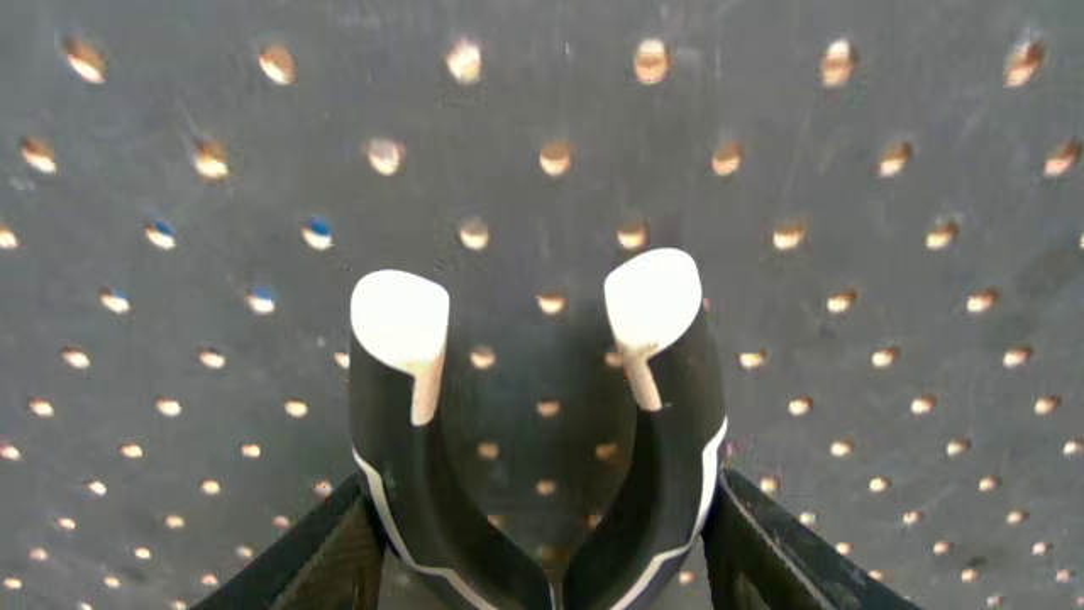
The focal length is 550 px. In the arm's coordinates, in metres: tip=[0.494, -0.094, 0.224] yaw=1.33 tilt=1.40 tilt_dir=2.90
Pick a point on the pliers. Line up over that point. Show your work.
Pliers: at (407, 458)
Where the gripper would land: (530, 555)
Gap right in the image ~ -0.019 m
Gap up in the image ~ -0.007 m (measured in the arm's xy plane; from this camera angle, the point appears above the landing spot)
Image right, in the arm's axes = (cos(yaw), sin(yaw)) = (cos(1.33), sin(1.33)) = (0.238, 0.971)
Image up, in the arm's axes = (-sin(yaw), cos(yaw)) = (-0.971, 0.238)
Move = gap right * image right + gap up * image up = -0.019 * (0.238, 0.971) + (-0.007) * (-0.971, 0.238) = (0.002, -0.020) m
Goal = tip + move = (0.494, -0.094) + (0.002, -0.020) = (0.496, -0.114) m
Distance to move = sqrt(0.002**2 + (-0.020)**2) = 0.02010 m
Lined up already (within 0.02 m)? 0.02010 >= 0.02, so no
